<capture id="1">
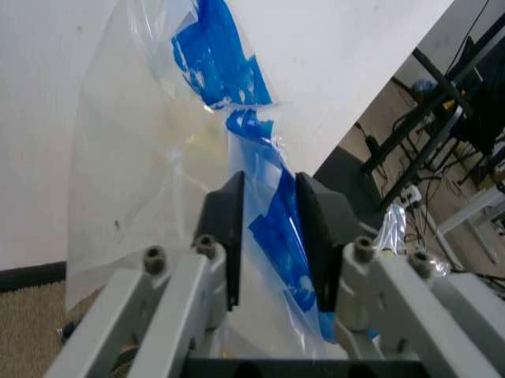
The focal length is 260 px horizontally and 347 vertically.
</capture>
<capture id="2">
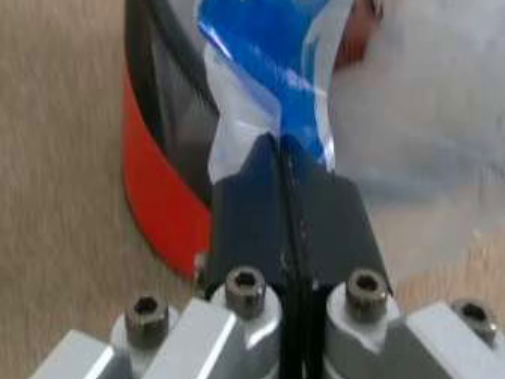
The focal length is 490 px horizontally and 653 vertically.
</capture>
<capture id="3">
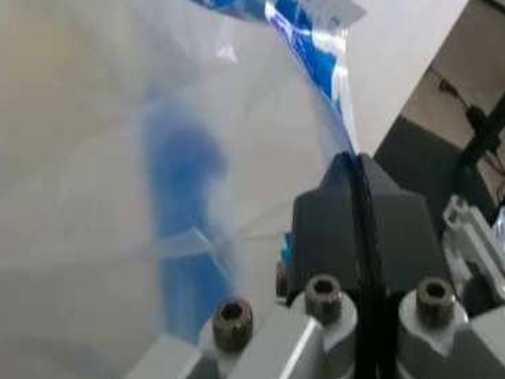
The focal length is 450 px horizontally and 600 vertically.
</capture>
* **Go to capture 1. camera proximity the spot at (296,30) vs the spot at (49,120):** the spot at (49,120)
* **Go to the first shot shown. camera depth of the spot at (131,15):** 27.1 cm
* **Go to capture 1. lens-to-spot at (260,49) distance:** 37.0 cm
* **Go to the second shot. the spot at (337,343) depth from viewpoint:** 8.8 cm
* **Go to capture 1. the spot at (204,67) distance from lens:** 15.8 cm
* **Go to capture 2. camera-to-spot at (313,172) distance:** 12.6 cm
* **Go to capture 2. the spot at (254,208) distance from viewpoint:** 11.5 cm
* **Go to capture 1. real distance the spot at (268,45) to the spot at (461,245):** 244.3 cm
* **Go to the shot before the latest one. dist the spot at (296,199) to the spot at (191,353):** 5.1 cm
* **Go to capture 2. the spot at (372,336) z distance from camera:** 8.6 cm
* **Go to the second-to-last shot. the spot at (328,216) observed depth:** 11.2 cm
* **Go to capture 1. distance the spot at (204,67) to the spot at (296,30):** 26.7 cm
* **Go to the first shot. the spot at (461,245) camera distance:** 207.0 cm
